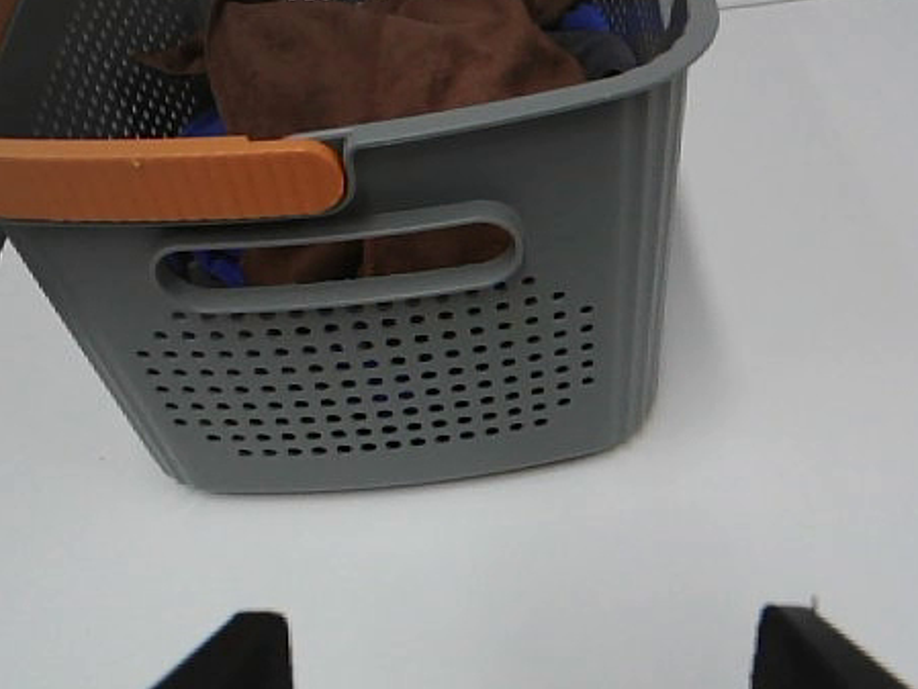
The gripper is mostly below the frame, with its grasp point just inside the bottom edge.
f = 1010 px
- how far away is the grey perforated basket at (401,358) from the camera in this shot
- 37.8 centimetres
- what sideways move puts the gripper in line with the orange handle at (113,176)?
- Left by 11.5 centimetres
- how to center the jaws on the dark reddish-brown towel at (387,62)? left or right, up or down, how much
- Left by 4.8 centimetres; up by 6.1 centimetres
